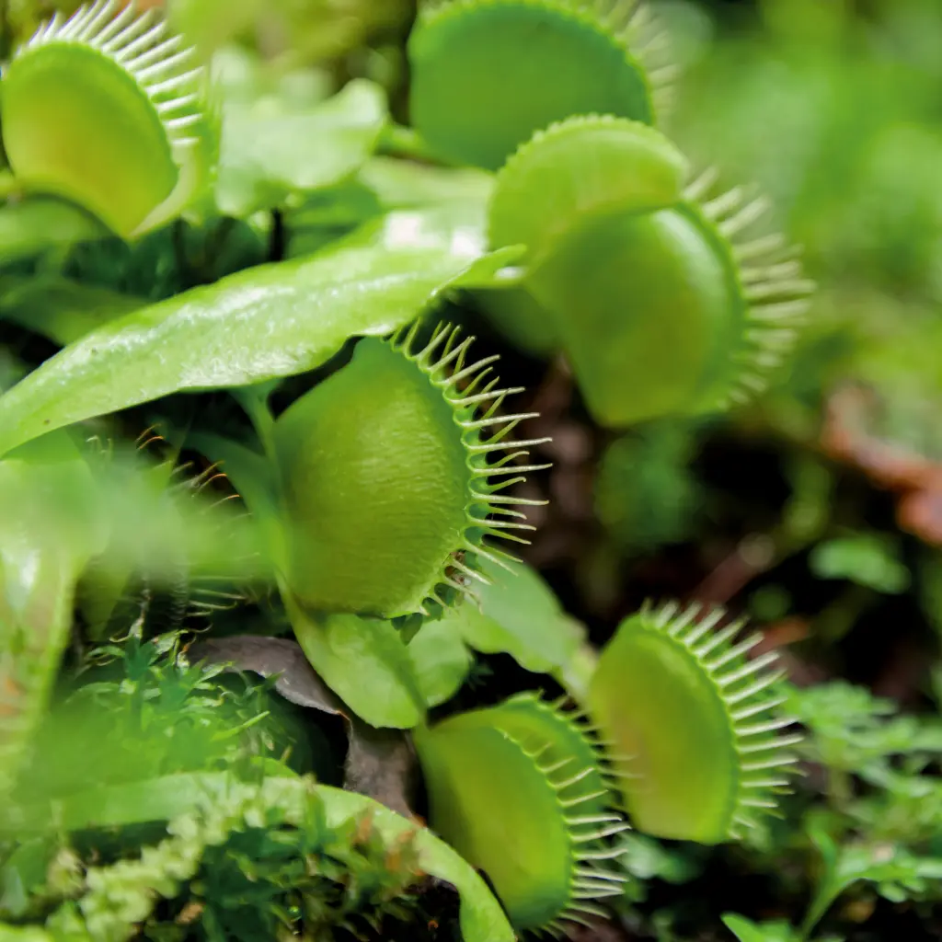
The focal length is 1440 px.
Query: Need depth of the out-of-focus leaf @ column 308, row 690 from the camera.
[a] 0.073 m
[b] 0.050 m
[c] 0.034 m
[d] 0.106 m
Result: [d]
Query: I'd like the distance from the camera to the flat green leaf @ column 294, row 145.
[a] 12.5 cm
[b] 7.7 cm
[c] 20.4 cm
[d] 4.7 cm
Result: [a]
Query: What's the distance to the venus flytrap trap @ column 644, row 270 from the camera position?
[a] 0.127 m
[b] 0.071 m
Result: [a]
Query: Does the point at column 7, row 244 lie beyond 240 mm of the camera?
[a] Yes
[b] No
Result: [b]
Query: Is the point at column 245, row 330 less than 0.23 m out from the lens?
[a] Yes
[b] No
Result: [a]
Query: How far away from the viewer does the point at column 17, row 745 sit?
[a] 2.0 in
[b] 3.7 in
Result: [b]
